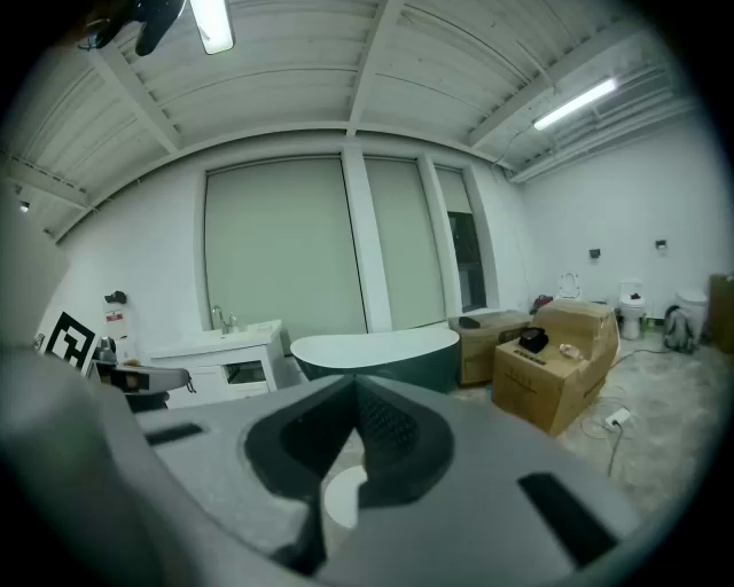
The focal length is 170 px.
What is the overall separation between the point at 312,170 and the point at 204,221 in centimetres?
126.3

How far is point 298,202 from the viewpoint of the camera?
159.3cm

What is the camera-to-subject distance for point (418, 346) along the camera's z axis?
1416 millimetres

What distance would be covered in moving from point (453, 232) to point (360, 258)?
4.931ft

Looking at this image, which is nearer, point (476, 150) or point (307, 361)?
point (307, 361)

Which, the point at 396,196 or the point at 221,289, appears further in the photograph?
the point at 396,196

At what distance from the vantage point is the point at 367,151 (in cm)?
171.5

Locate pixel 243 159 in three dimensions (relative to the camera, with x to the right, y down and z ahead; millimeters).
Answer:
(-1232, -1427, 1366)

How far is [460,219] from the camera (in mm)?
2197

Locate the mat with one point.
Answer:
(342, 497)

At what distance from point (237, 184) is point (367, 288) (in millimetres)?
1759

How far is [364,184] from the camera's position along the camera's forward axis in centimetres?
161.1

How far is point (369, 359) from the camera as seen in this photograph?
1.425 metres

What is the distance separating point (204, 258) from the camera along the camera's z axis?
1356 millimetres

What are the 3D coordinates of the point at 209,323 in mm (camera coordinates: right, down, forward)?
(-1431, 288, 1338)

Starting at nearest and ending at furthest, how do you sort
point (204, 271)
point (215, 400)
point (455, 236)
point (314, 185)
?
point (215, 400) < point (204, 271) < point (314, 185) < point (455, 236)

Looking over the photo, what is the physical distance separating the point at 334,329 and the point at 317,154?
76.66 inches

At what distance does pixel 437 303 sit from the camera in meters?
1.935
